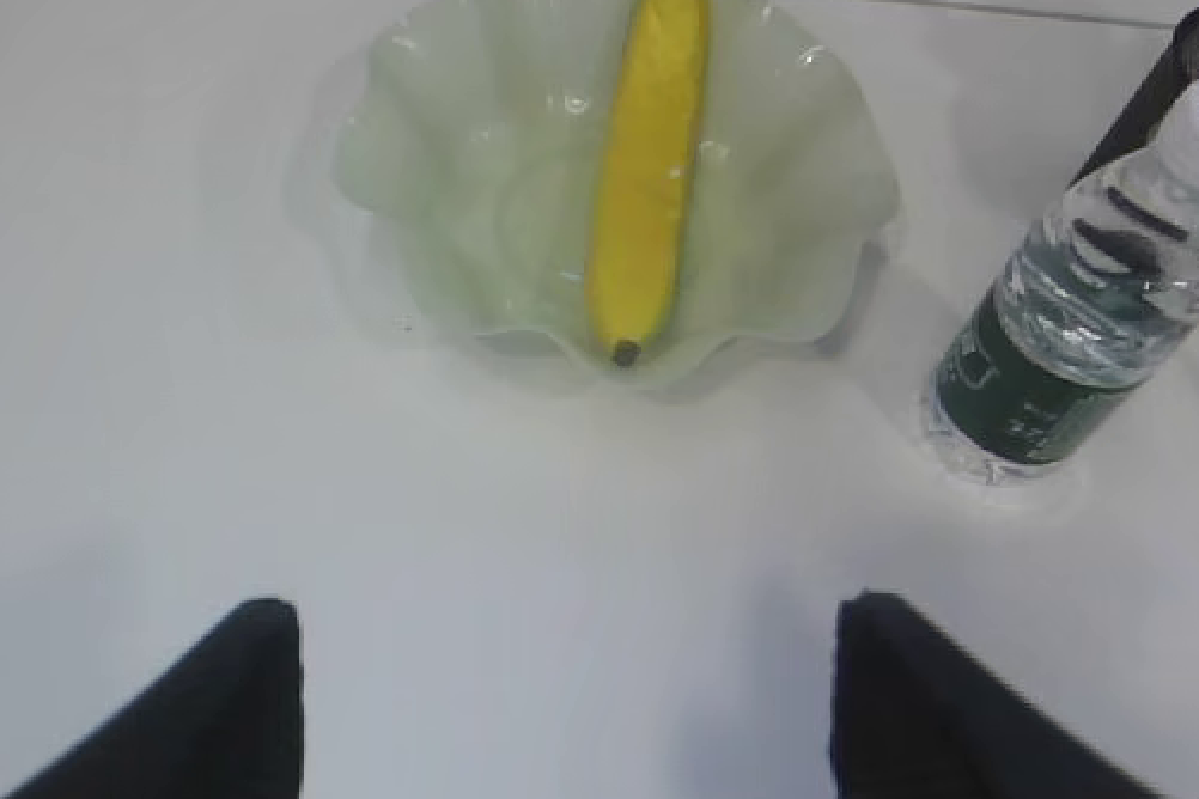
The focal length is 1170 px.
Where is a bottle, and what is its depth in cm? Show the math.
Pixel: (1123, 264)
Edges: (1042, 221), (1182, 341)
Apparent size = √((1182 - 1042)² + (341 - 221)²) = 184 px
Real size ≈ 5.7 cm
Depth = focal length · real size / apparent size = 1170 · 5.7 / 184 = 36.2 cm
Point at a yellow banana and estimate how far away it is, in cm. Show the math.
Pixel: (654, 116)
Edges: (612, 120), (697, 132)
Apparent size = √((697 - 612)² + (132 - 120)²) = 86 px
Real size ≈ 3.7 cm
Depth = focal length · real size / apparent size = 1170 · 3.7 / 86 = 50.3 cm
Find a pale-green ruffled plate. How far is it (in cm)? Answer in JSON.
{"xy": [475, 135], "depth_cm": 51.1}
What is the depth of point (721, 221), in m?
0.512
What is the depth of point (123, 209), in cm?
49.3
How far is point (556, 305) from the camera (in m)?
0.479
